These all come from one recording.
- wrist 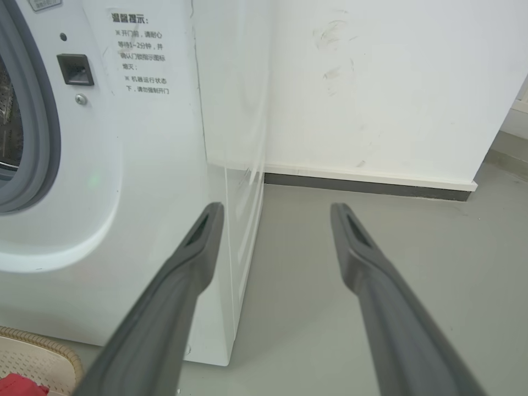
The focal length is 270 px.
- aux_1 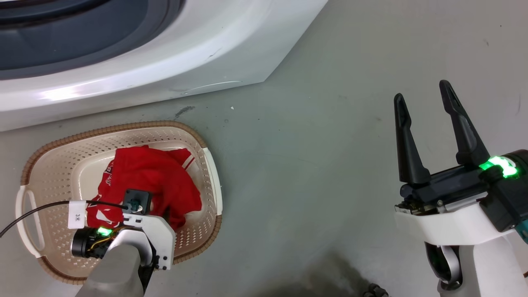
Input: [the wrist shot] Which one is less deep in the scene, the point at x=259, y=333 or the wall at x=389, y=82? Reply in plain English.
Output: Between the wall at x=389, y=82 and the point at x=259, y=333, the nearer to the camera turns out to be the point at x=259, y=333.
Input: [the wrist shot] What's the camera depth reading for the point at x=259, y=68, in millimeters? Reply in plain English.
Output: The point at x=259, y=68 is at a depth of 472 millimetres.
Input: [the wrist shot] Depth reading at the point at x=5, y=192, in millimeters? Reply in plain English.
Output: Seen from the camera, the point at x=5, y=192 lies at a depth of 292 millimetres.
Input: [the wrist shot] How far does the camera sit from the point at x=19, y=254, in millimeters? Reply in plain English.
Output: The estimated depth of the point at x=19, y=254 from the camera is 355 millimetres.
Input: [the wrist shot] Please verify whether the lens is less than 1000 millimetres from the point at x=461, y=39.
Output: yes
